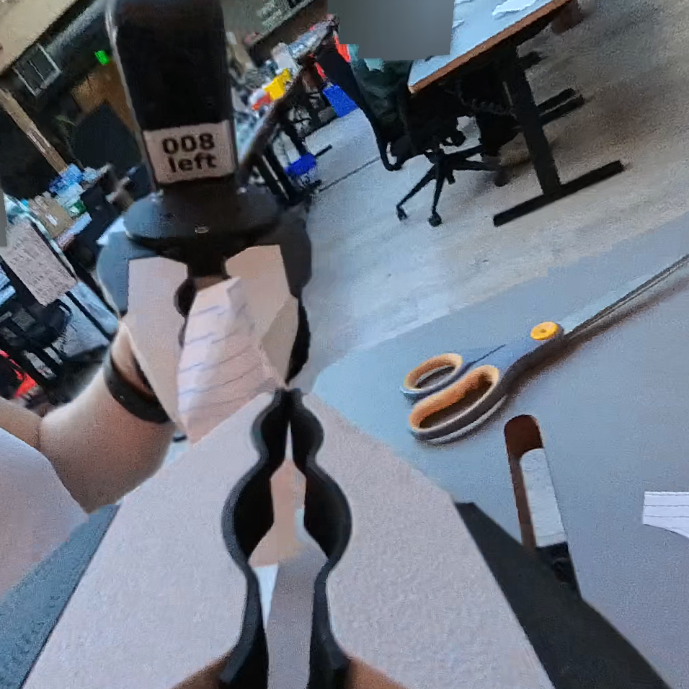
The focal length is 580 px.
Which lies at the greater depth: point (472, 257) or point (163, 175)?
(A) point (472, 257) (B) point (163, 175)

A

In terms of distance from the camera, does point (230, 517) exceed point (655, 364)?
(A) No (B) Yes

A

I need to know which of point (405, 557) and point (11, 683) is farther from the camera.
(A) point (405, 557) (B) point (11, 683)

A

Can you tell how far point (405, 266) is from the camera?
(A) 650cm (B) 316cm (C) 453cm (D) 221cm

B

